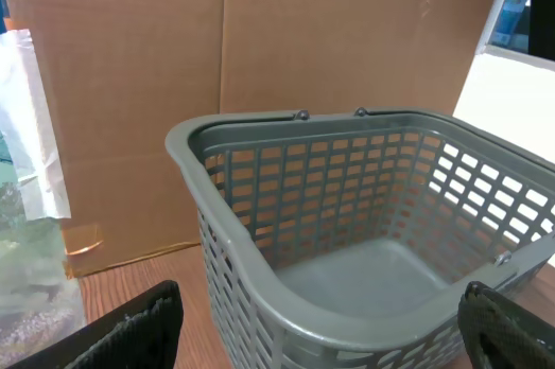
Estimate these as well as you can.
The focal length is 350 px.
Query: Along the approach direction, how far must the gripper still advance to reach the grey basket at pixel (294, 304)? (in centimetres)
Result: 5.9 cm
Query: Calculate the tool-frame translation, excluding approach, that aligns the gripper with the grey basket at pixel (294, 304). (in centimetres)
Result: 1.2 cm left, then 6.3 cm down
